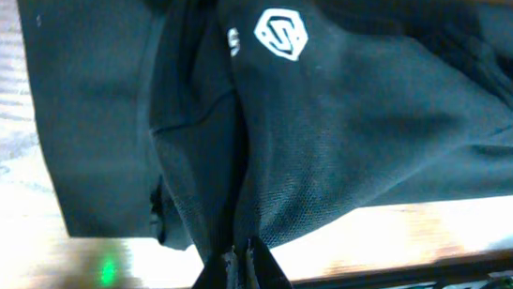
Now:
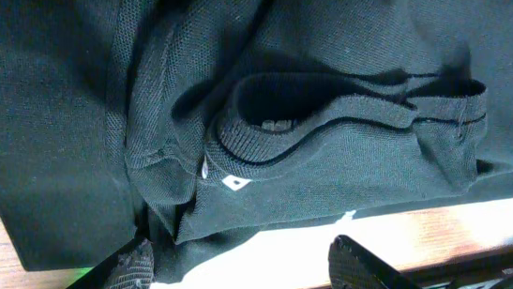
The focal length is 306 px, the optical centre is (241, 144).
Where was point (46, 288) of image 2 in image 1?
[81, 257]
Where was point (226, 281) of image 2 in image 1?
hidden
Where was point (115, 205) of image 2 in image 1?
[138, 187]
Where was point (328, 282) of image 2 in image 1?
[320, 274]
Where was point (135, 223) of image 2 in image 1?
[151, 200]
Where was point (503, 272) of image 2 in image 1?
[489, 275]
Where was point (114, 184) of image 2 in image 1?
[139, 169]
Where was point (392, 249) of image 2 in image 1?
[377, 245]
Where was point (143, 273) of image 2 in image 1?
on the gripper
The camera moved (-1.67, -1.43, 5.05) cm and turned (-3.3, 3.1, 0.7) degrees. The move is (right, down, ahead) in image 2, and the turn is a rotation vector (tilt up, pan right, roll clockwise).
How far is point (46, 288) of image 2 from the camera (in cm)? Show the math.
Match in image 1: (81, 257)
Lens distortion: small
With the camera's turn undone = (81, 257) rotated by (3.3, -3.1, -0.7) degrees = (64, 242)
Shift in y = 242 − 288 = -46 px
Pixels from centre = 242 − 144 = 98 px
Depth = (focal length × move down − pixels from centre × move ahead) / shift = (306 × (-1.43) − 98 × 5.05) / (-46) = (-437.58 − 494.9) / (-46) = -932.48 / (-46) = 20.3 cm
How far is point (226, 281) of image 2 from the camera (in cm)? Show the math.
Match in image 1: hidden, so can't triangulate
Depth by eye ≈ 26.0 cm
